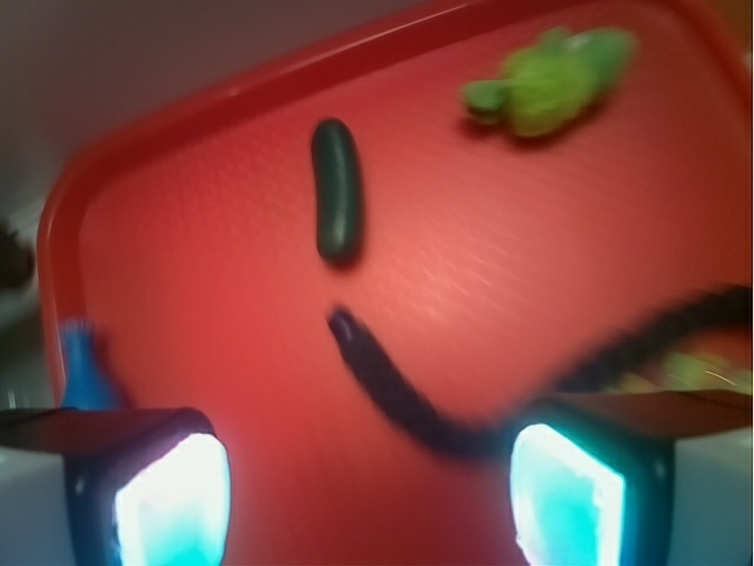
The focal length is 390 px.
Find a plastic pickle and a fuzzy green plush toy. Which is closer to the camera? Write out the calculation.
Plastic pickle: pixel (336, 189), depth: about 19.5 cm
Fuzzy green plush toy: pixel (547, 76), depth: about 16.9 cm
Depths: 16.9 < 19.5
Closer: fuzzy green plush toy
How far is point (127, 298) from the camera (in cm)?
21.5
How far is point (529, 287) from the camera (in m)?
0.183
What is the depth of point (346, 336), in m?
0.191
